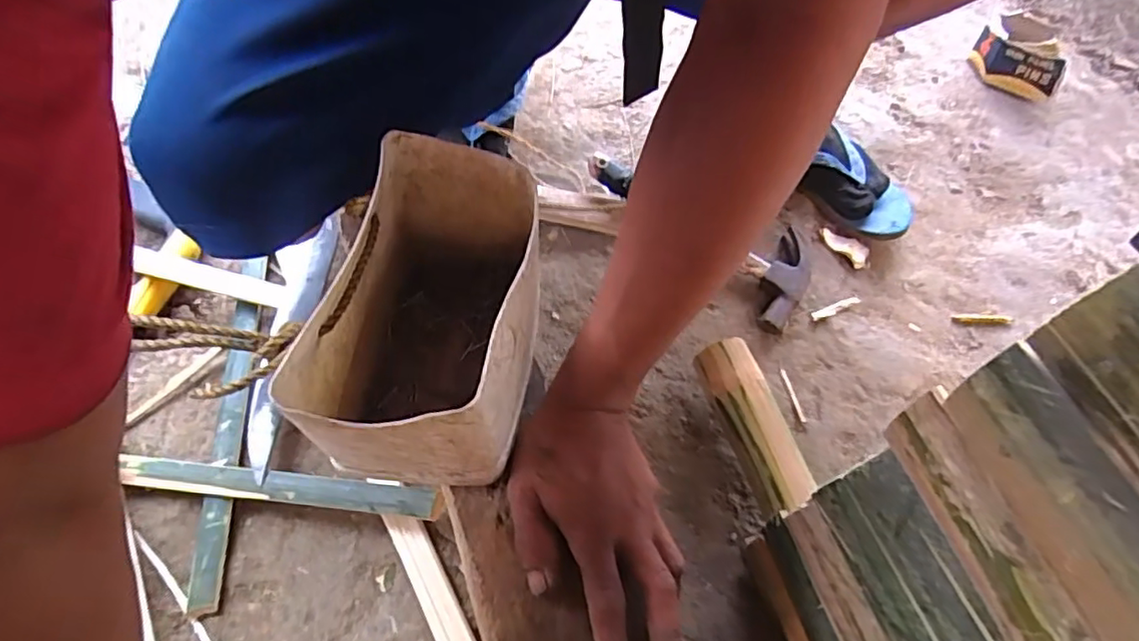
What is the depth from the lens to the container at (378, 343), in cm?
38.9
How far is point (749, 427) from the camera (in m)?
0.471
